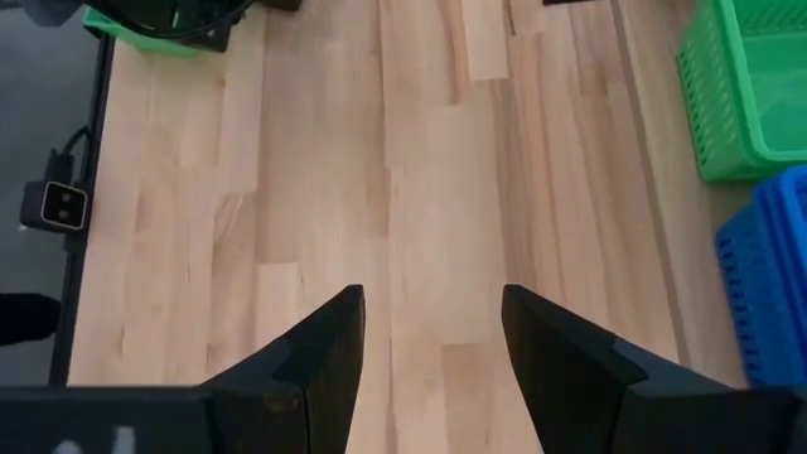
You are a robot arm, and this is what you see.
Keeping the gripper still, would the blue basket at (x=763, y=237) need to go left to be in line with it?
A. Yes
B. No
A
gripper too close to the green basket at (x=735, y=106). which way should it move sideways, left or right?
A. right
B. left
B
Take the green basket at (x=735, y=106) as the reference point: in the frame, is the blue basket at (x=763, y=237) up or down from it?
A. up
B. down
B
